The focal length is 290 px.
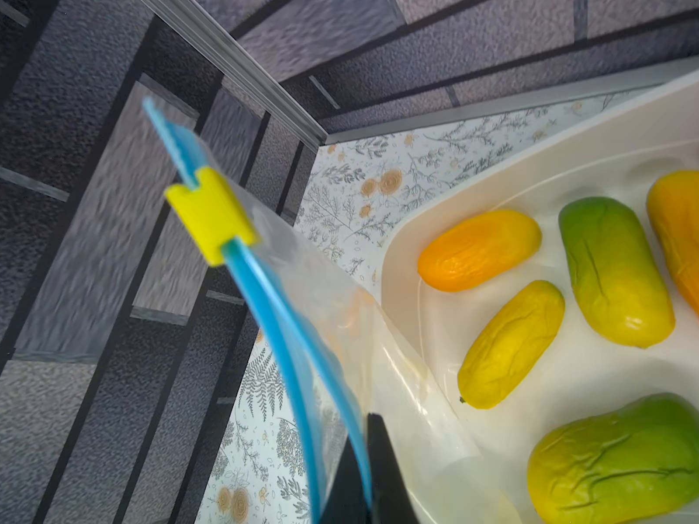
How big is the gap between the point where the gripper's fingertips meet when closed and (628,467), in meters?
0.20

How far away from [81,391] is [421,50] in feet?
2.01

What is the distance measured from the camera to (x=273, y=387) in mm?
464

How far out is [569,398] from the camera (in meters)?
0.24

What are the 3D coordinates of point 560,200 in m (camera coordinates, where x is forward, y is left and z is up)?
(0.289, -0.215, 0.058)

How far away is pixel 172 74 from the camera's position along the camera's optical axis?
17.26 inches

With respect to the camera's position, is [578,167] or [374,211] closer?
[578,167]

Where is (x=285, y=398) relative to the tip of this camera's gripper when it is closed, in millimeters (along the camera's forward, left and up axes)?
(348, 100, -140)

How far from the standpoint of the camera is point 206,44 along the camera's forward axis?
460mm

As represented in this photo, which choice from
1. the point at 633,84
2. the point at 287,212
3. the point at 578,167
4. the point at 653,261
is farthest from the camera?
the point at 287,212

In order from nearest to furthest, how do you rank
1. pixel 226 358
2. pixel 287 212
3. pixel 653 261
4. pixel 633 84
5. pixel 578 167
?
pixel 653 261 → pixel 578 167 → pixel 633 84 → pixel 226 358 → pixel 287 212

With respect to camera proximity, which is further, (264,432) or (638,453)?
(264,432)

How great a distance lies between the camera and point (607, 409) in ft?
0.73

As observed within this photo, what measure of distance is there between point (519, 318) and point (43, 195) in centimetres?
52.4

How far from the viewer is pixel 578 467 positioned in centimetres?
18.8

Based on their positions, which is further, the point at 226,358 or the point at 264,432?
the point at 226,358

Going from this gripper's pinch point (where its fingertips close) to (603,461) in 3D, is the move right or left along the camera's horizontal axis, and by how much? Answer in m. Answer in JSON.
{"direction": "right", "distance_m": 0.160}

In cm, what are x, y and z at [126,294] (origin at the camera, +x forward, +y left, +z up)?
(42.5, 31.1, -4.3)

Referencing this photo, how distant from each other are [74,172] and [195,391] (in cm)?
34.3

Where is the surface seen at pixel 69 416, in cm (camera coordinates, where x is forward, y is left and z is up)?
(39.4, 36.0, -18.7)

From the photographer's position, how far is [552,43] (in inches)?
12.62

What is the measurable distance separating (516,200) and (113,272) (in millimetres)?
507

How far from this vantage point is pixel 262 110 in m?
0.55

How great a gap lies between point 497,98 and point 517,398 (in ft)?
1.15

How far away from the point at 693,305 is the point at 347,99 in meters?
0.50

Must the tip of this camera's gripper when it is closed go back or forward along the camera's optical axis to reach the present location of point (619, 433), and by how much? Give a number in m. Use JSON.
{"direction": "forward", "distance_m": 0.088}

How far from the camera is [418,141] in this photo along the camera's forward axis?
436 millimetres
